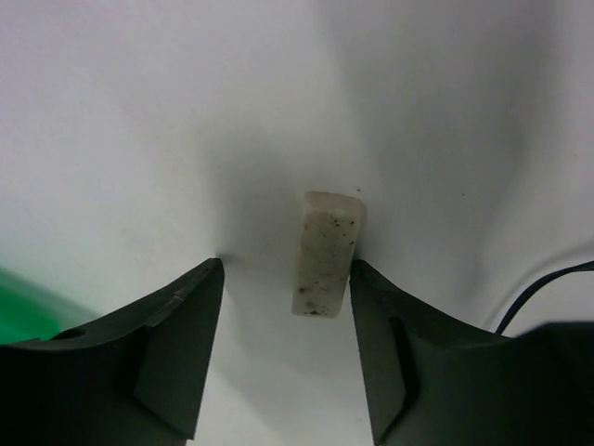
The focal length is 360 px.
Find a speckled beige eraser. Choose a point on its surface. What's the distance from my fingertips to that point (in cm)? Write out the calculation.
Where the fingertips would meet: pixel (285, 268), depth ≈ 14.9 cm
Speckled beige eraser: pixel (325, 253), depth ≈ 13.5 cm
Forward = object depth - fingertip depth = 13.5 - 14.9 = -1.4 cm
Right of the fingertips ≈ 1.5 cm
Down from the fingertips ≈ -0.7 cm
Straight-line distance = sqrt(forward^2 + right^2 + down^2) = sqrt((-1.4)^2 + 1.5^2 + (-0.7)^2) = 2.2 cm
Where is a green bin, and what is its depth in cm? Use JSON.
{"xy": [23, 311], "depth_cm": 16.0}
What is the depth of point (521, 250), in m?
0.135
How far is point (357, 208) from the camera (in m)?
0.126
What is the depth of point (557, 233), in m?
0.130
